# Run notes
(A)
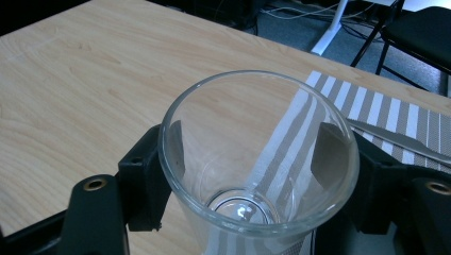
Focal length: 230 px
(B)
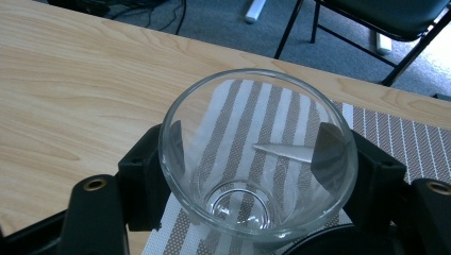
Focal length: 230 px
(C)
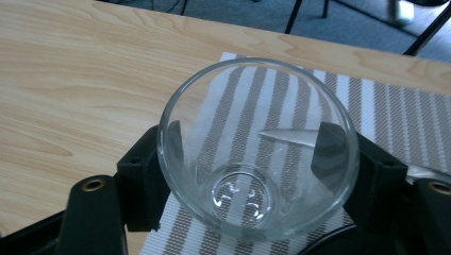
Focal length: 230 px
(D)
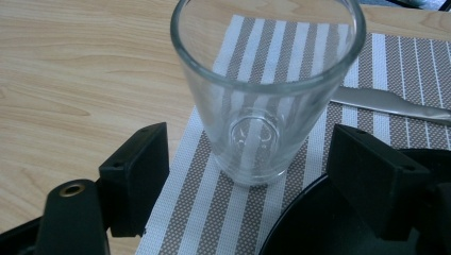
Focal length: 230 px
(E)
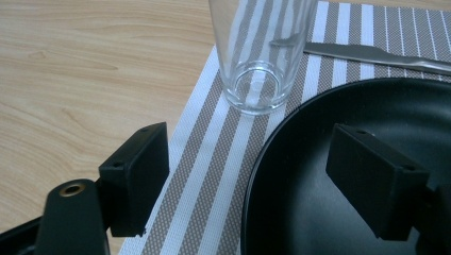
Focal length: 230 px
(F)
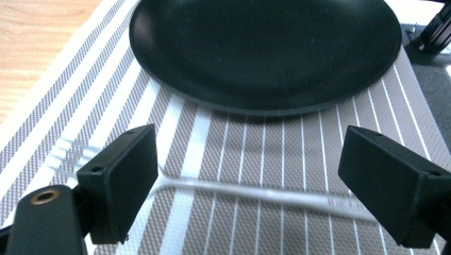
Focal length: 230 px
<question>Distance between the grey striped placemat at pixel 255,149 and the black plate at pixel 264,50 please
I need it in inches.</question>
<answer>around 3.8 inches</answer>
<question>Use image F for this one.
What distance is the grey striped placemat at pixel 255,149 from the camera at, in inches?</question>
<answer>around 5.9 inches</answer>
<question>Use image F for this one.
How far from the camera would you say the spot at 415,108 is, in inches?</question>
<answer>around 6.4 inches</answer>
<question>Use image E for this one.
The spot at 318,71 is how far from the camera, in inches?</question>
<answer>around 8.1 inches</answer>
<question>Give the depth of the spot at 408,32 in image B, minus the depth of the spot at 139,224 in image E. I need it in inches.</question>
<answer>22.8 inches</answer>
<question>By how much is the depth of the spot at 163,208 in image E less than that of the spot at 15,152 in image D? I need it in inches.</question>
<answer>1.1 inches</answer>
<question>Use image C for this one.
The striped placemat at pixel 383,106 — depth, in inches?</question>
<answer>around 8.1 inches</answer>
